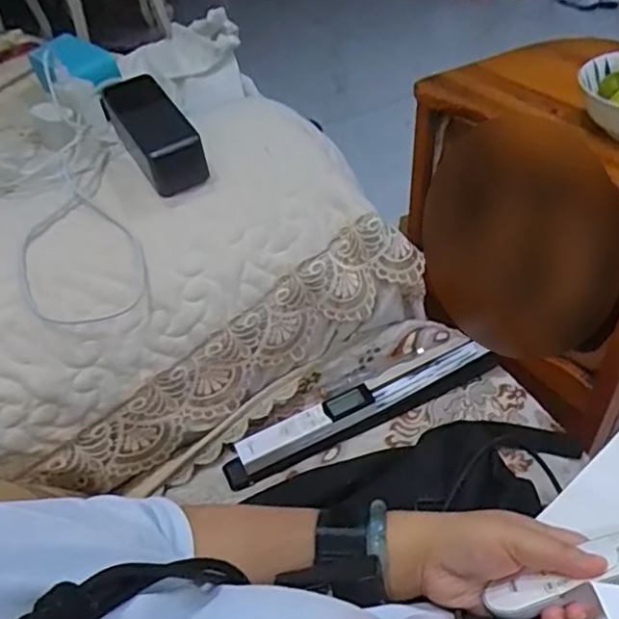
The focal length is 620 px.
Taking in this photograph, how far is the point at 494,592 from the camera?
39.6cm

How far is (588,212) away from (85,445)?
67.9 centimetres

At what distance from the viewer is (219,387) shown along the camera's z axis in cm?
64.3

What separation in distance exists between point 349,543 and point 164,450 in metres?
0.285

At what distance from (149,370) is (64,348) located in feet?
0.254

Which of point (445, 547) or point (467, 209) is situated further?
point (467, 209)

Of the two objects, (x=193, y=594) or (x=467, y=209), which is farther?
(x=467, y=209)

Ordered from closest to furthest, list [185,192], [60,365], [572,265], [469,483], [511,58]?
[469,483] < [60,365] < [185,192] < [572,265] < [511,58]

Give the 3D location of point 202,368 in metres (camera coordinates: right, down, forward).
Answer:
(-0.106, 0.060, 0.626)

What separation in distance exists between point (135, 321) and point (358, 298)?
0.235 metres

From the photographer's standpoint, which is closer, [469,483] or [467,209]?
[469,483]

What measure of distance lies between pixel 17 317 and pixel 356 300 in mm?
328

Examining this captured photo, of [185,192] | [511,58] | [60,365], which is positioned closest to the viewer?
[60,365]

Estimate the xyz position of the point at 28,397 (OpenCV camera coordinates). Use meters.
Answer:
(-0.248, 0.079, 0.561)

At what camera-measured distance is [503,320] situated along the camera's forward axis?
91.8cm

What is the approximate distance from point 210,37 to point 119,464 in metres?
0.815

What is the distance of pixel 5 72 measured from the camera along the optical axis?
3.572 feet

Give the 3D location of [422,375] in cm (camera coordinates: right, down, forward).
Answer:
(12.6, 7.4, 68.1)

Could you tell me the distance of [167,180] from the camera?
0.619 metres

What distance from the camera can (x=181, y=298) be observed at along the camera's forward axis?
604mm

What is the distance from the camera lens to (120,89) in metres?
0.656

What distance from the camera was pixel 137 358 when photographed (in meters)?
0.590

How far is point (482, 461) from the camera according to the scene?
517mm
